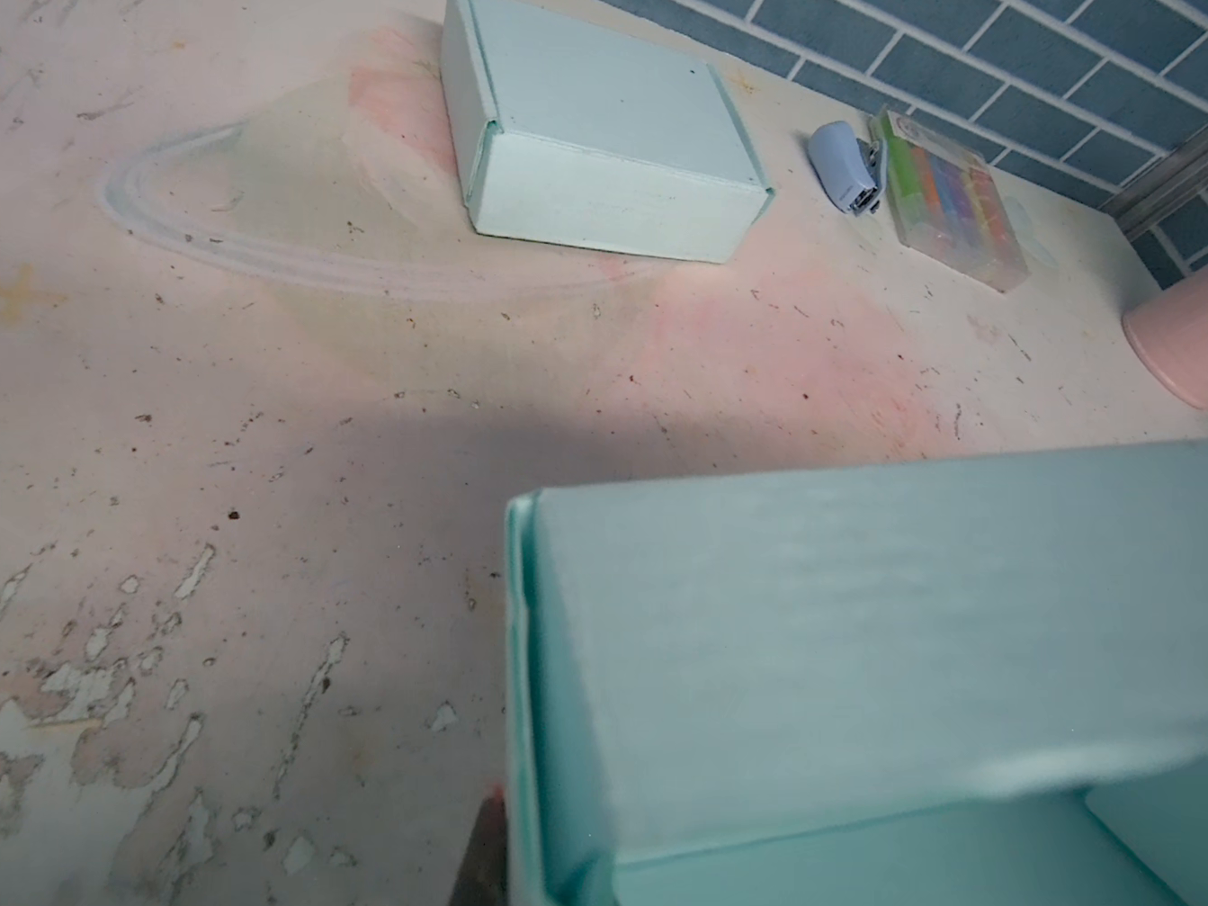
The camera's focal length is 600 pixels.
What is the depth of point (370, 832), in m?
0.163
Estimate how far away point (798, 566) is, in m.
0.059
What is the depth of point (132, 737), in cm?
15.5
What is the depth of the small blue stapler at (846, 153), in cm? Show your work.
True span ≈ 6.3 cm
Edge pixels: (833, 122), (872, 210)
Span in the image = sqrt((872 - 833)^2 + (210 - 122)^2) = 96 px
Depth = focal length * true span / span in the image = 600 * 6.3 / 96 = 39.4 cm
